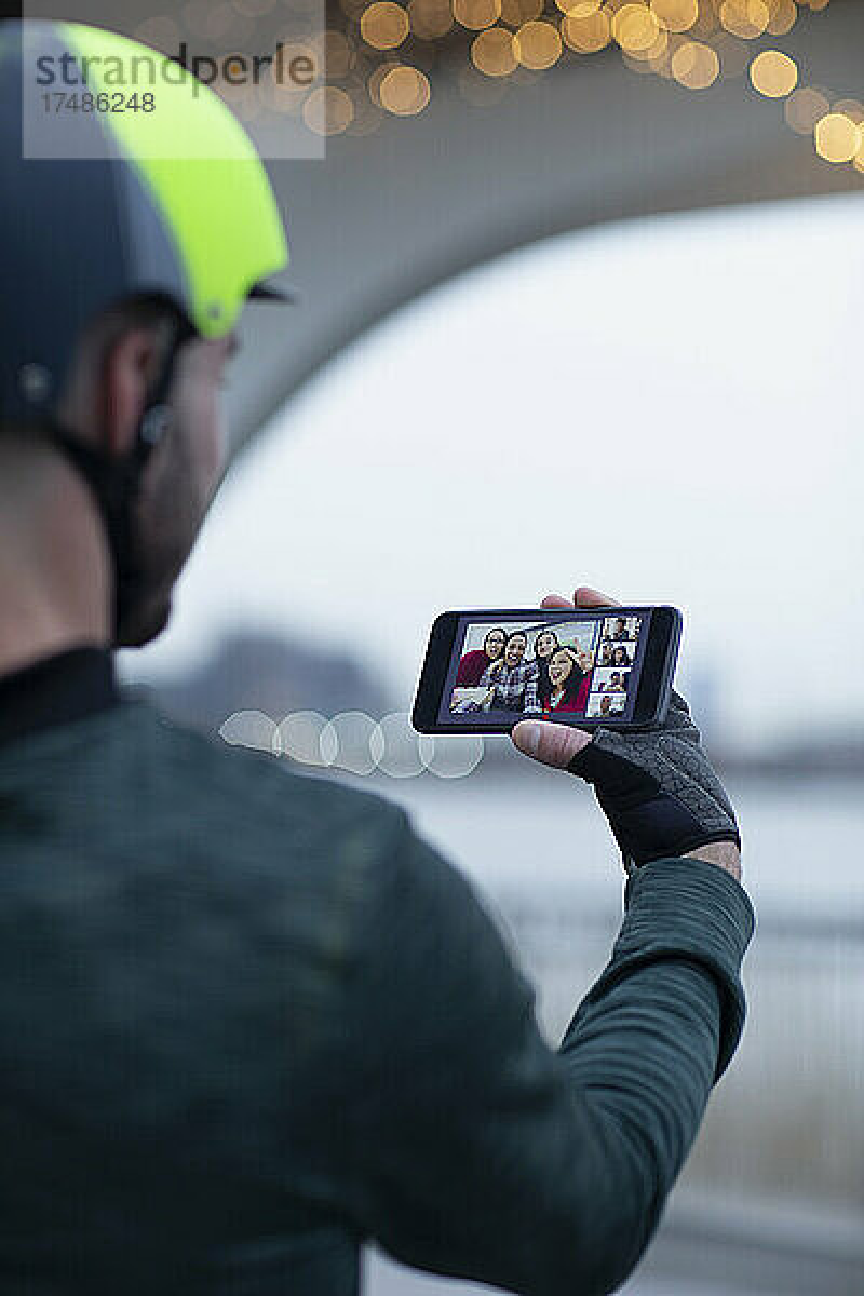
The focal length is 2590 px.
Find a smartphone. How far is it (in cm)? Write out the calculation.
Location: (547, 668)
Endpoints: (420, 681), (677, 655)
Size in the image = sqrt((677 - 420)^2 + (681 - 655)^2) = 258 px
Actual size ≈ 14.4 cm
Distance = focal length * actual size / size in the image = 2590 * 14.4 / 258 = 144.6 cm
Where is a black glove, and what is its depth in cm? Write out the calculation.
Location: (657, 789)
Endpoints: (601, 729), (737, 845)
Size in the image = sqrt((737 - 601)^2 + (845 - 729)^2) = 179 px
Actual size ≈ 9.3 cm
Distance = focal length * actual size / size in the image = 2590 * 9.3 / 179 = 134.6 cm
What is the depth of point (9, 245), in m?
1.079
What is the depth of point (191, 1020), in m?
1.039
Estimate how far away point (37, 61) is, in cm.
111.1
